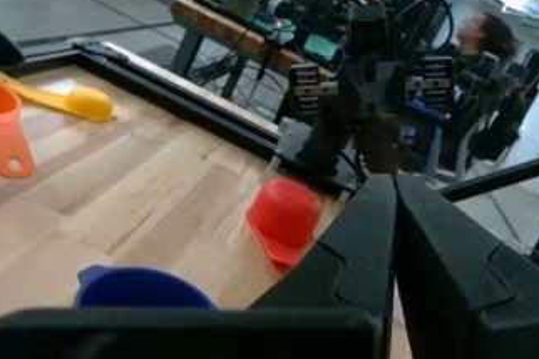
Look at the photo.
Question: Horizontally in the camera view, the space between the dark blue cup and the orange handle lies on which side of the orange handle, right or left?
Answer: Right

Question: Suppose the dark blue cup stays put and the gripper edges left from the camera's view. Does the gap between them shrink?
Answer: Yes

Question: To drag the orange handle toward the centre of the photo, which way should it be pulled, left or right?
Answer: Right

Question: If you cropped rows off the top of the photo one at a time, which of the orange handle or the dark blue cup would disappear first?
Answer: The orange handle

